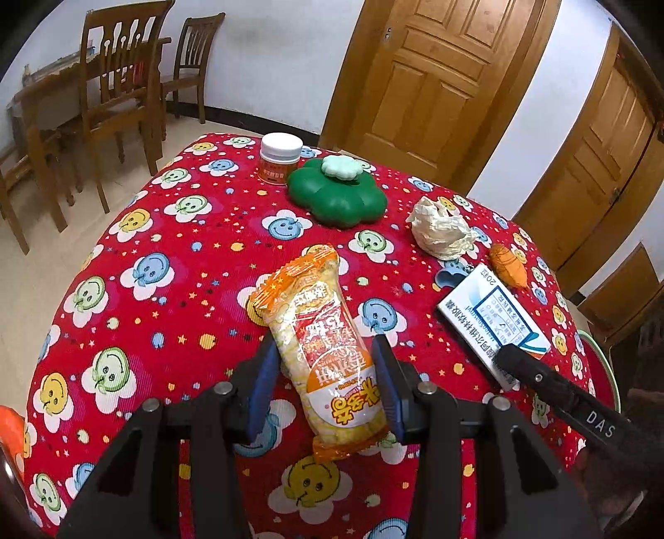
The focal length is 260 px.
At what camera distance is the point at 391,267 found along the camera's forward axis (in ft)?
0.663

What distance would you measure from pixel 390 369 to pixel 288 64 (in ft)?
5.653

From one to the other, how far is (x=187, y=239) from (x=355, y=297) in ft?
0.422

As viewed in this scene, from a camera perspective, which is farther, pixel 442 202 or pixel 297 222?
pixel 442 202

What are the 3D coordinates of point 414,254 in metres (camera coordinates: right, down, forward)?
(0.076, -0.018, 0.219)

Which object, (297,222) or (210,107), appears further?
(210,107)

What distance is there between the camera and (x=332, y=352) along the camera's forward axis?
4.19 inches

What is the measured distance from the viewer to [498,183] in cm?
121.4

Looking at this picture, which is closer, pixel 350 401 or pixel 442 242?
pixel 350 401

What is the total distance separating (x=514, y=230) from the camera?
347mm

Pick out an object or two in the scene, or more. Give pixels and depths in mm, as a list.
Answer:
- snack bag (324, 348): 107 mm
- cloth (137, 232): 155 mm

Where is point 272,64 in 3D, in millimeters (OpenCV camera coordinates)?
(-360, -1325, 1177)

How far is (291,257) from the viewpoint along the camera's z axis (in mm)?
181

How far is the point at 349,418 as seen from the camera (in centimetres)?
9.5

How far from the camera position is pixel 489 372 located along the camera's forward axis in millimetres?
156

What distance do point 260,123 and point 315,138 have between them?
16.95 inches

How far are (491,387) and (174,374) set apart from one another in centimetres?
20.9

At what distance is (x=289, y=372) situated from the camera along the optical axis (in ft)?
0.348
